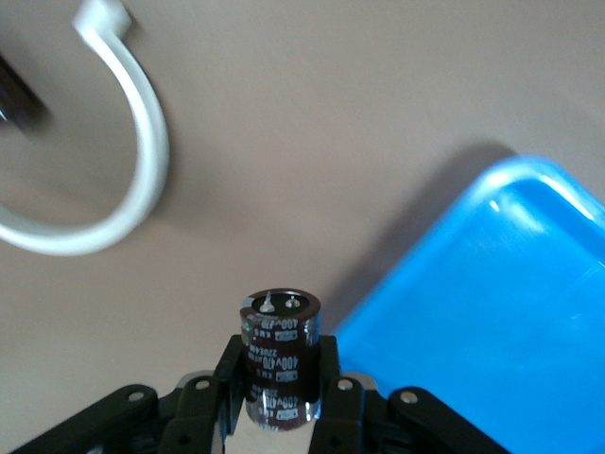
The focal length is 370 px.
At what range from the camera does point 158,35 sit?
234mm

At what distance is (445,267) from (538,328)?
0.335 ft

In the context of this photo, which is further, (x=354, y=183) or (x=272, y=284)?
(x=272, y=284)

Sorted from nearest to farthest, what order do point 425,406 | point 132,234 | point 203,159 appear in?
1. point 425,406
2. point 203,159
3. point 132,234

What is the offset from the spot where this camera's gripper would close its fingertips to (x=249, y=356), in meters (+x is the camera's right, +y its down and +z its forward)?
(-0.011, -0.015, -0.026)

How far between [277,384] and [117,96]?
0.220 m

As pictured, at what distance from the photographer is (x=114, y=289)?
0.990ft

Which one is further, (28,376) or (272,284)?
(28,376)

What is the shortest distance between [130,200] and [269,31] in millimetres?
145

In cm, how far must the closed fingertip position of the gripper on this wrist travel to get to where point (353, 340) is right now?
12.3

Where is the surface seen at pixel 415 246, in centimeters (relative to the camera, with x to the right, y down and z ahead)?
(8.5, 1.2, 28.2)

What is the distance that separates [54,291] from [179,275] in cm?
10.9

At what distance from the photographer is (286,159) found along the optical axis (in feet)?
0.857

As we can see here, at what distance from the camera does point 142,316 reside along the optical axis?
1.020ft

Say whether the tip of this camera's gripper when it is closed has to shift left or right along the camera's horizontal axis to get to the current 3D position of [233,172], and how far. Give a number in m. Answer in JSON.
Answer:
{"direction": "left", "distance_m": 0.042}

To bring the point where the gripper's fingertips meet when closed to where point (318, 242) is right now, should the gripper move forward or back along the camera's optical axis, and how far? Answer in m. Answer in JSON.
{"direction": "forward", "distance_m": 0.119}

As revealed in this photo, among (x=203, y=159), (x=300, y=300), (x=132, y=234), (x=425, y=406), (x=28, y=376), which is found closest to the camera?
(x=425, y=406)

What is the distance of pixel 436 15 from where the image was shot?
0.228m

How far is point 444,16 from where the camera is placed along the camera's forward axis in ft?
0.747

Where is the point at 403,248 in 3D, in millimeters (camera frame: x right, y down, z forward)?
(75, 13, 284)

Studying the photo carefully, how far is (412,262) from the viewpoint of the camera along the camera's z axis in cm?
25.3

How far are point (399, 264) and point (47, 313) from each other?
0.299 meters

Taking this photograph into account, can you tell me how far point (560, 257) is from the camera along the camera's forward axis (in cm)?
27.8

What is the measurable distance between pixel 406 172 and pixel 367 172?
0.029 m

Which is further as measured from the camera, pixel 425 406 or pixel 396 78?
pixel 396 78

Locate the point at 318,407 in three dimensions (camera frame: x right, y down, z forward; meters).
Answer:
(0.005, 0.069, 0.143)

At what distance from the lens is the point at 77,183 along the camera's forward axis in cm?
27.0
